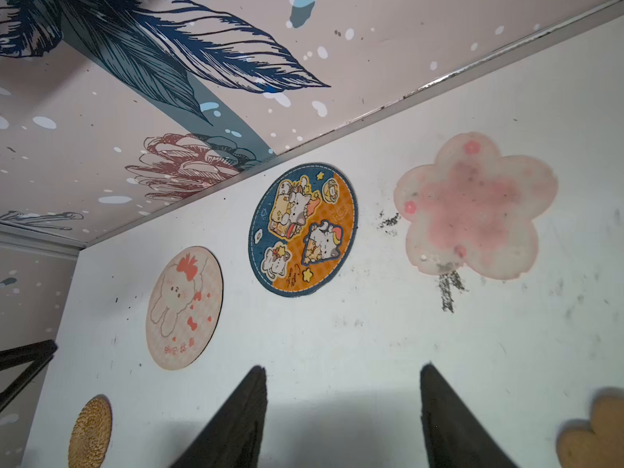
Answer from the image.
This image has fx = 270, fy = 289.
Along the tool axis, the blue cartoon coaster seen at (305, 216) sits beyond the tool tip by 11.1 inches.
To line up with the blue cartoon coaster, the gripper must shift left.
